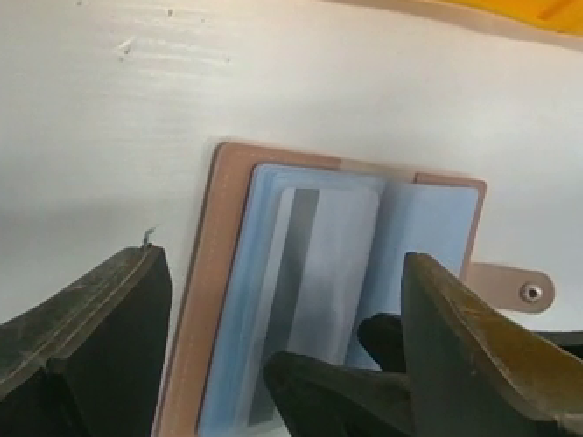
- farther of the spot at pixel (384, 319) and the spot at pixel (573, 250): The spot at pixel (573, 250)
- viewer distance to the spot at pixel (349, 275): 29 centimeters
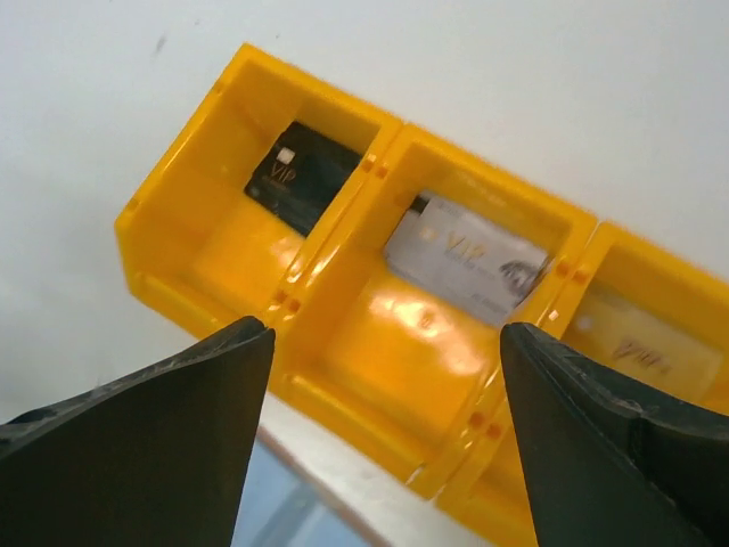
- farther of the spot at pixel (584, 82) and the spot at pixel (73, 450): The spot at pixel (584, 82)
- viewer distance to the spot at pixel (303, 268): 27 centimeters
